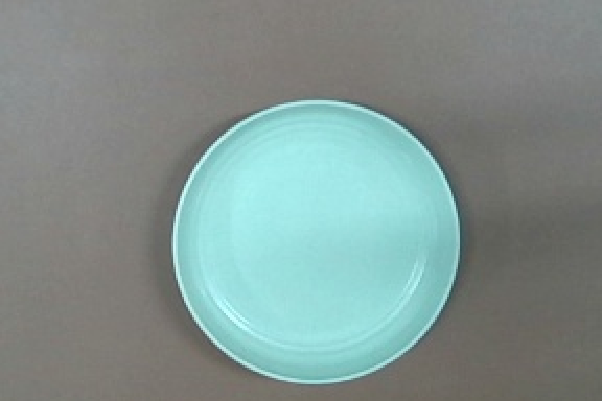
Teleop here, how wide is the green plate so I can set the jaws in inches? Roughly is fine. Number only. 8
